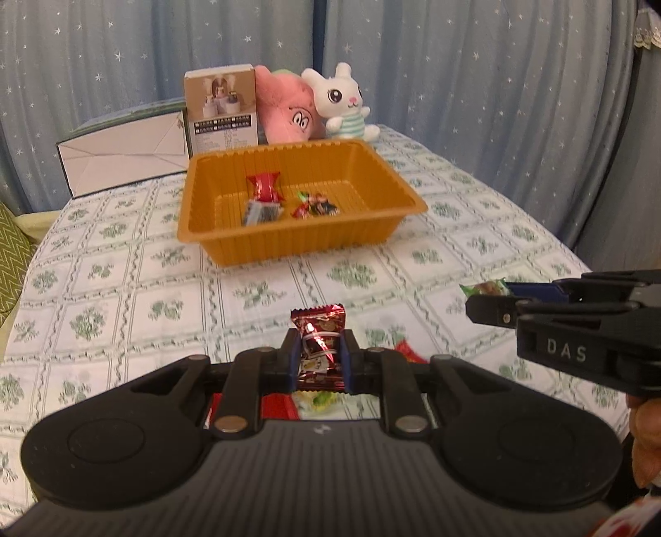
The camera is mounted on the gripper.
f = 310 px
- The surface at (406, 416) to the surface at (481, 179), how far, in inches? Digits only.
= 44
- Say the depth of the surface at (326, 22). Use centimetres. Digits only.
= 59
